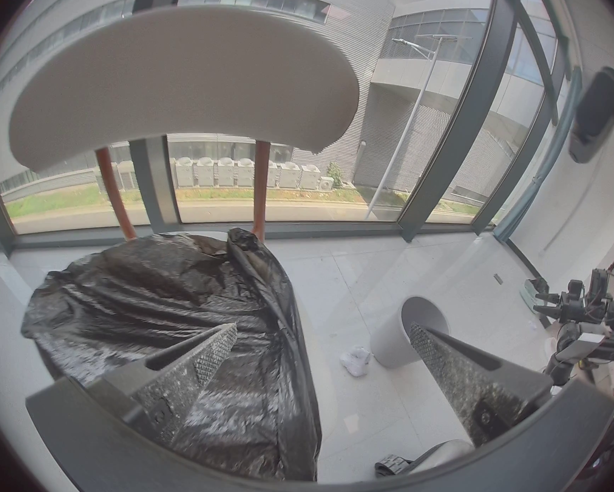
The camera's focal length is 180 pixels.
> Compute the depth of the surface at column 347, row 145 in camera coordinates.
around 76 cm
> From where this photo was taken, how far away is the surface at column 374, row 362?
around 63 cm
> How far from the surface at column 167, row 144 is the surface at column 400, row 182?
around 118 cm
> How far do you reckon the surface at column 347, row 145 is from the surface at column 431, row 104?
around 48 cm
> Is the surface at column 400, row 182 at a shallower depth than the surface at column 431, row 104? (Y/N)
N
